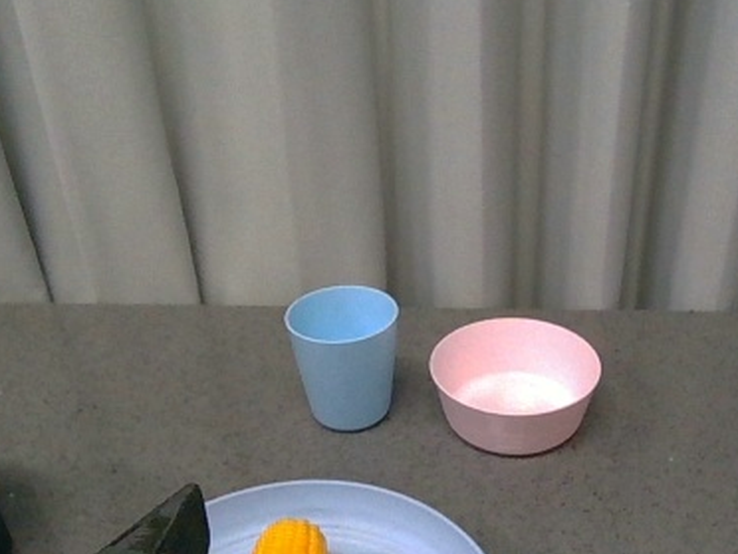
Q: Tell me how far into the scene the spot at pixel <627, 406> sits, measured from the camera.
A: The spot at pixel <627, 406> sits about 56.5 cm away.
Q: Tell me how far into the scene the spot at pixel <219, 167> sits, measured from the camera.
A: The spot at pixel <219, 167> sits about 69.2 cm away.
Q: Tell me how far into the scene the spot at pixel <106, 120> sits, measured from the camera.
A: The spot at pixel <106, 120> sits about 66.6 cm away.
